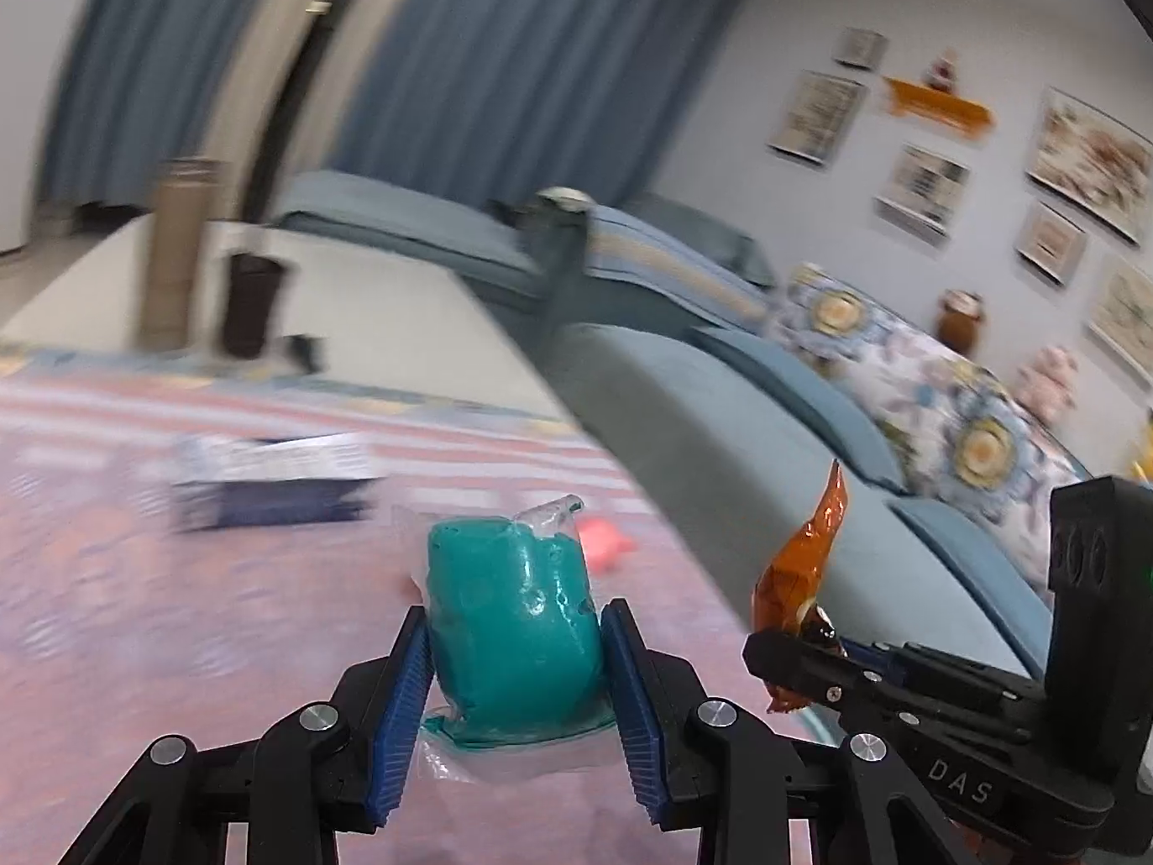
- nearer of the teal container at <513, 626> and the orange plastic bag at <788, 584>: the teal container
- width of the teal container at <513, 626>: 37 mm
